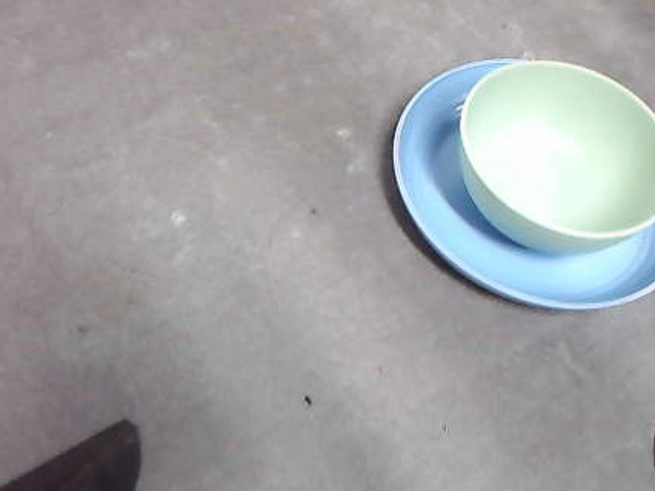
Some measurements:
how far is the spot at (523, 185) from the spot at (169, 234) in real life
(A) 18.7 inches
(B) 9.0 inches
B
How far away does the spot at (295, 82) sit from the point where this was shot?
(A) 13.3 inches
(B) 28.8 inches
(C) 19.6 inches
C
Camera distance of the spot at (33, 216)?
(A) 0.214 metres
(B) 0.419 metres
B
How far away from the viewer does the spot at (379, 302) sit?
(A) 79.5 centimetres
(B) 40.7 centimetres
B
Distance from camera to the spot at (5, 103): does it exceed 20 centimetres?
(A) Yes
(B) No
A
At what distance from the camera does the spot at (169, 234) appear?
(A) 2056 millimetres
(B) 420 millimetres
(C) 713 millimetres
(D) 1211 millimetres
B
